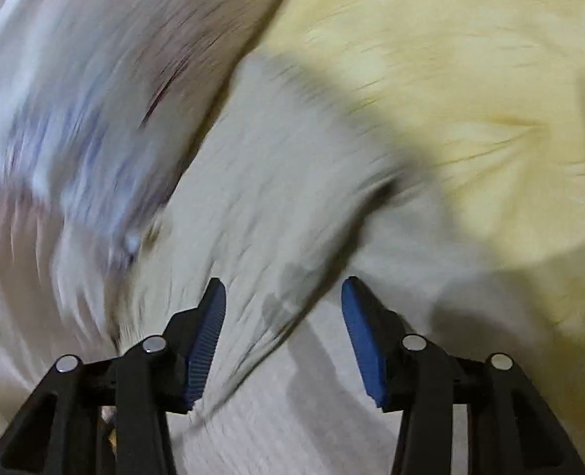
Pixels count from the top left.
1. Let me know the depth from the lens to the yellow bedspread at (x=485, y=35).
94 mm
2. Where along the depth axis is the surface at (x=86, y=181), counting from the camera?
225 mm
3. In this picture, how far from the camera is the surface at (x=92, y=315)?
332 mm
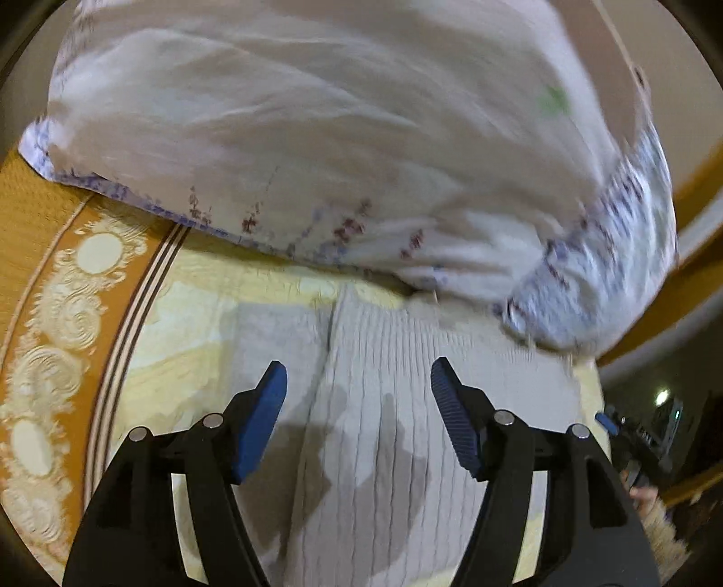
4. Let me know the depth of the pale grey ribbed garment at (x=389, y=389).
187 mm
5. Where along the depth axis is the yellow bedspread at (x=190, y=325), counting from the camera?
148 mm
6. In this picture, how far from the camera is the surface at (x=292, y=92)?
93 mm
